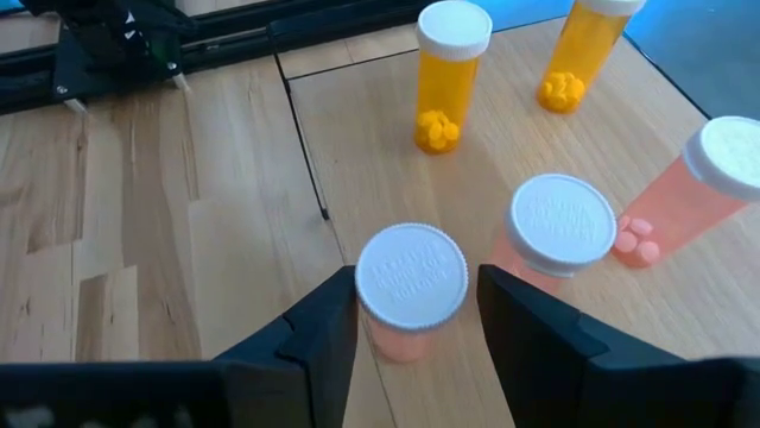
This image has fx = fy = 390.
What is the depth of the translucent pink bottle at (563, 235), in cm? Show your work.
True size ≈ 2.5 cm
Endpoints: (509, 208), (603, 256)
Size in pixels = √((603 − 509)² + (256 − 208)²) = 106 px
Depth = focal length × true size ÷ size in pixels = 390 × 2.5 ÷ 106 = 9.2 cm
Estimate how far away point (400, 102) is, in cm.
19.8
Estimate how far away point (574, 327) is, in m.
0.07
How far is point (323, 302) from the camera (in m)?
0.08
